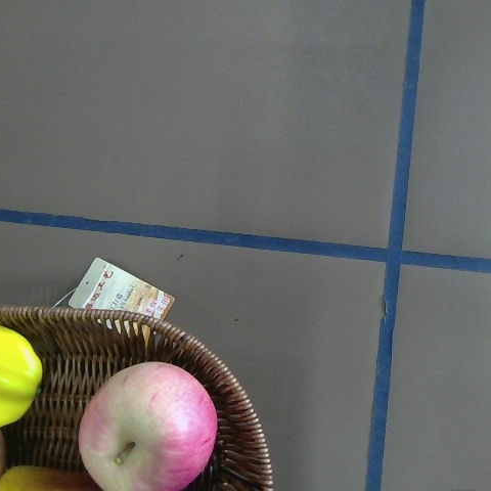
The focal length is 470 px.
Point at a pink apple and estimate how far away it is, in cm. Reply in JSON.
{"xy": [148, 423], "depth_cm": 26.7}
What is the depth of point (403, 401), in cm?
33.4
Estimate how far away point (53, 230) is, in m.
0.379
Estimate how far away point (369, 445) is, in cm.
33.4
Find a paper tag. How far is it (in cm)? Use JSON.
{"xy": [107, 286], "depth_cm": 35.9}
